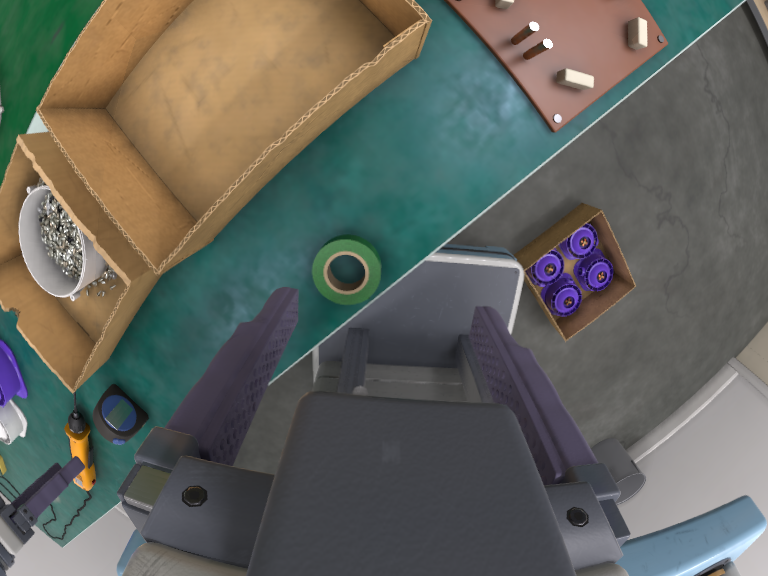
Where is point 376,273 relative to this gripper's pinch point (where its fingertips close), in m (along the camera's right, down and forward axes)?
(-0.008, -0.025, 0.159)

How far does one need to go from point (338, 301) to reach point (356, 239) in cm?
6.0

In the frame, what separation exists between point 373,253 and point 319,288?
0.06 metres

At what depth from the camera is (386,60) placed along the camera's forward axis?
21.0 cm

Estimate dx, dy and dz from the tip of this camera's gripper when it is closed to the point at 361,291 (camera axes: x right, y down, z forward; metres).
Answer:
(-0.021, -0.009, 0.165)

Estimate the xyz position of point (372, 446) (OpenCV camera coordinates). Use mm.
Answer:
(-1, 18, 40)

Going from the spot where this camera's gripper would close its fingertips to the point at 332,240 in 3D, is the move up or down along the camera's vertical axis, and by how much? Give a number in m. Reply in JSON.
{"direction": "up", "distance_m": 0.054}

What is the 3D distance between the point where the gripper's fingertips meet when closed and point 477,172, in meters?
0.20

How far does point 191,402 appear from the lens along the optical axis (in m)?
0.08

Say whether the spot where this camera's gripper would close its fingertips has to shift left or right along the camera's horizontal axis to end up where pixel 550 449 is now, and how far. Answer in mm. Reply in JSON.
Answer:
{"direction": "right", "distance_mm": 42}

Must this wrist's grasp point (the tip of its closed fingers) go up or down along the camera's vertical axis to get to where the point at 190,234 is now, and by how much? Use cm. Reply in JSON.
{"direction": "up", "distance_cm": 4.9}

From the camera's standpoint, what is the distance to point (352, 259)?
0.34 m

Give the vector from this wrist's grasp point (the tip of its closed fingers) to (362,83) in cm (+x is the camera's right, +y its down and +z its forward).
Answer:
(-1.6, -15.5, 6.1)

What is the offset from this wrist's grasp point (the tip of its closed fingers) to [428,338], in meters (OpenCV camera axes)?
(0.120, 0.125, 0.819)

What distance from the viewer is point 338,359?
1015 mm

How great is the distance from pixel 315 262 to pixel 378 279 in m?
0.06

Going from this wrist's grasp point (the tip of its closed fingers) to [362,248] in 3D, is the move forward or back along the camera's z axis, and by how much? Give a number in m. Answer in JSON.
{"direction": "forward", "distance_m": 0.150}

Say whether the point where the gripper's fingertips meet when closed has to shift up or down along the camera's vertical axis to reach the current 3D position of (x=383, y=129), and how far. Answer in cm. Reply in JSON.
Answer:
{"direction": "up", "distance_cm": 14.9}

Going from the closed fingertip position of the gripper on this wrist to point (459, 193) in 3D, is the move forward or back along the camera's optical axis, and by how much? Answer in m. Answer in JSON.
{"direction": "forward", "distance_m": 0.150}

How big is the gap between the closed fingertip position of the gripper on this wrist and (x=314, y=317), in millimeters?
210
